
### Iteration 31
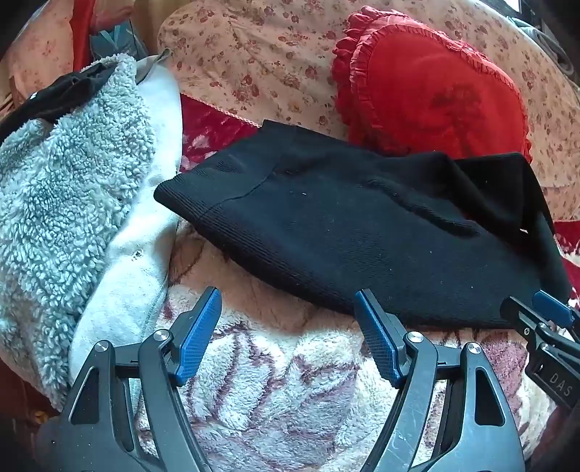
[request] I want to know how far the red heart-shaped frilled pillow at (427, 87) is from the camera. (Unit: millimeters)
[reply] 226 mm.
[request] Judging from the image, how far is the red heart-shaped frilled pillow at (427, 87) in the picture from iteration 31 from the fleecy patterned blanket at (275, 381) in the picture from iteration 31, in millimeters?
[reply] 392 mm.

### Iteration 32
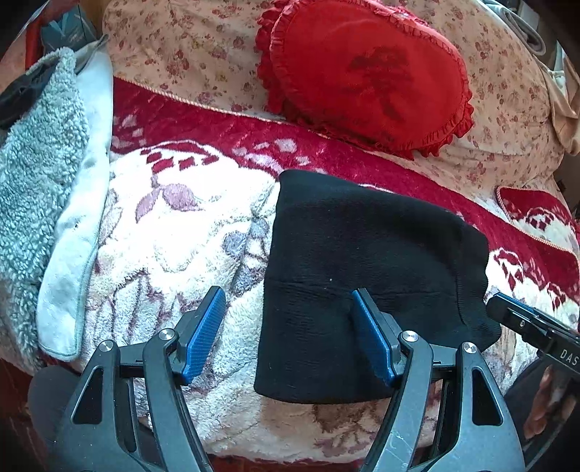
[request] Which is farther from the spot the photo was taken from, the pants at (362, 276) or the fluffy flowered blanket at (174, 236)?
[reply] The fluffy flowered blanket.

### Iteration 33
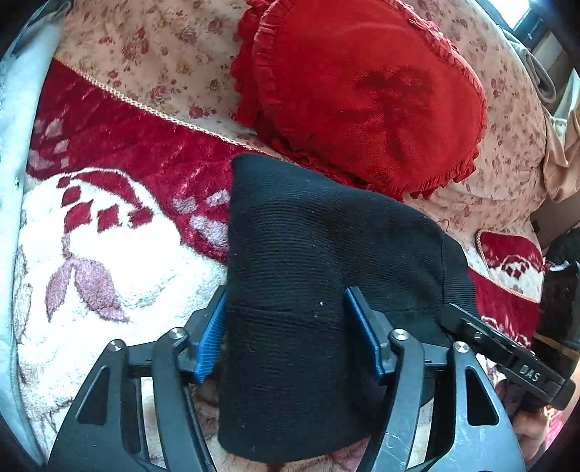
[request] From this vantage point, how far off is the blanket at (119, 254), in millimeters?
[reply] 119 mm.
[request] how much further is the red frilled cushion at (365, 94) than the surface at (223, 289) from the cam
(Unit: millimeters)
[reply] 95 mm.
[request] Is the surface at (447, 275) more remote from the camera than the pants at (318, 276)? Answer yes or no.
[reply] Yes.
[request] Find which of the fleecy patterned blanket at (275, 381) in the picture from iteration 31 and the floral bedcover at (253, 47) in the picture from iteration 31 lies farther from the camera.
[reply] The floral bedcover.
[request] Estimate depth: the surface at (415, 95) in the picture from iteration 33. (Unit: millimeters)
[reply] 193 mm.
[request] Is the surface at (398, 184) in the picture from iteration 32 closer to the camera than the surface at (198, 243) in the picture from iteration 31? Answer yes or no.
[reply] No.
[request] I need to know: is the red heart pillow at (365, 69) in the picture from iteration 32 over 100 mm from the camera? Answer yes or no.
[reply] Yes.
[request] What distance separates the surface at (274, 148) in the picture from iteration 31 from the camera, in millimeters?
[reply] 259 mm.
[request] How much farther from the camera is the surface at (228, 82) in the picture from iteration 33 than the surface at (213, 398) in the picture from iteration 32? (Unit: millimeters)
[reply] 139 mm.
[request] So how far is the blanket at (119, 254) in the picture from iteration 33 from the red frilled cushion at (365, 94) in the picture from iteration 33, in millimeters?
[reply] 276 mm.
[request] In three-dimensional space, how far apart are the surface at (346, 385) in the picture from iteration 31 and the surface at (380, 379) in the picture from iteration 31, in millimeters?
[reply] 25 mm.
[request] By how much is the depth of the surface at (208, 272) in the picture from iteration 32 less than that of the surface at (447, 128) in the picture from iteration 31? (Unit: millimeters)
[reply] 87 mm.
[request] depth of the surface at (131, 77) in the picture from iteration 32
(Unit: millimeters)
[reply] 273 mm.
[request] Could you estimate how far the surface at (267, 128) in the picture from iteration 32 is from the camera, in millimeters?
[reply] 282 mm.
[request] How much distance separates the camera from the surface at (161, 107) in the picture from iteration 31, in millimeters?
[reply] 236 mm.
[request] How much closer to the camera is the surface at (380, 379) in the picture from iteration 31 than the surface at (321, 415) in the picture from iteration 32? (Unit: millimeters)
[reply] 21 mm.
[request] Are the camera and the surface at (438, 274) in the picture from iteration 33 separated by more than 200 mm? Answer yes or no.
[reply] No.
